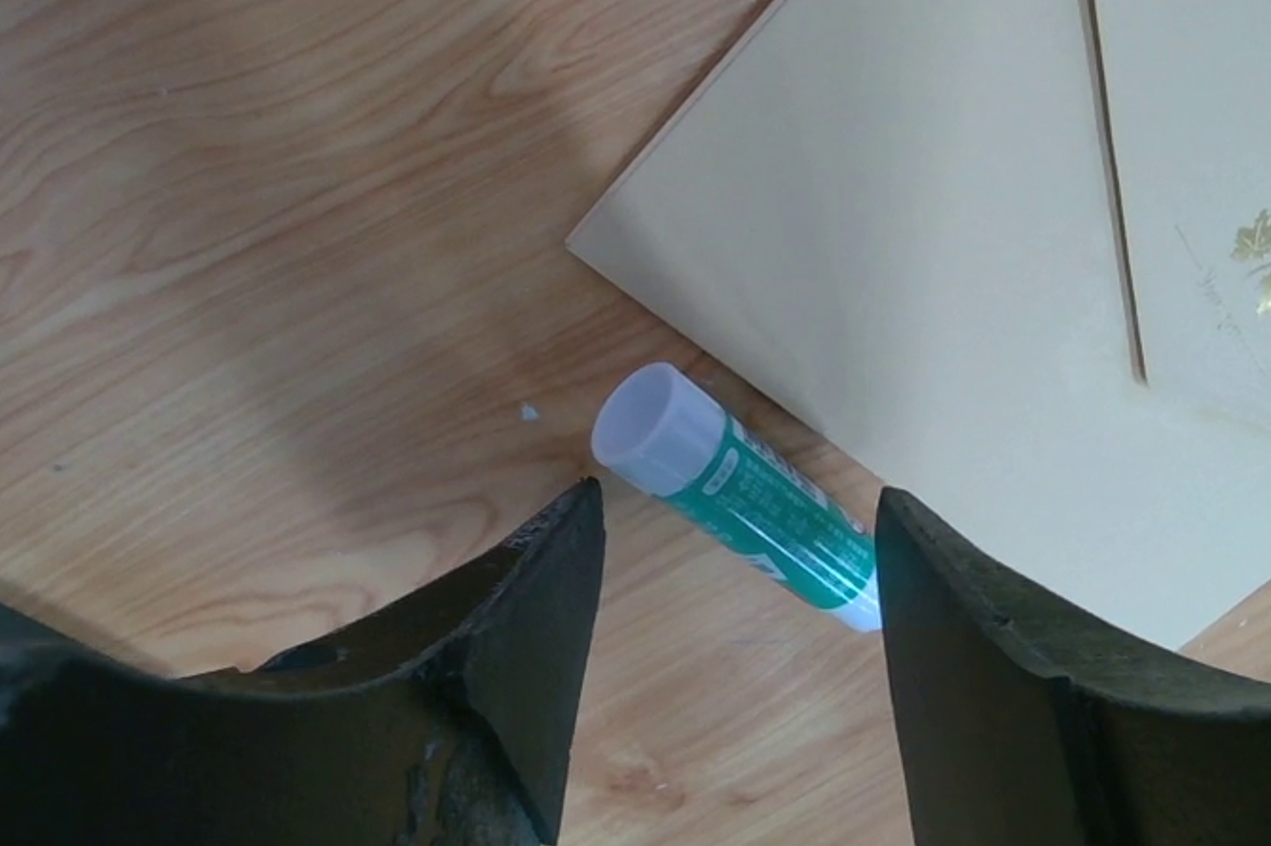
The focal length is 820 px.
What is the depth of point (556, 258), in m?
0.127
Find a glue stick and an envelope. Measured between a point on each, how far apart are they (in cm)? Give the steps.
Glue stick: at (674, 446), depth ≈ 13.0 cm
Envelope: at (996, 211), depth ≈ 14.3 cm
Offset across the image ≈ 6.9 cm
Depth offset = 14.3 − 13.0 = 1.3 cm
Distance = √(offset across the image² + depth offset²) = √(6.9² + 1.3²) = 7.0 cm
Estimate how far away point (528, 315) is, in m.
0.131
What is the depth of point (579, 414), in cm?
14.3
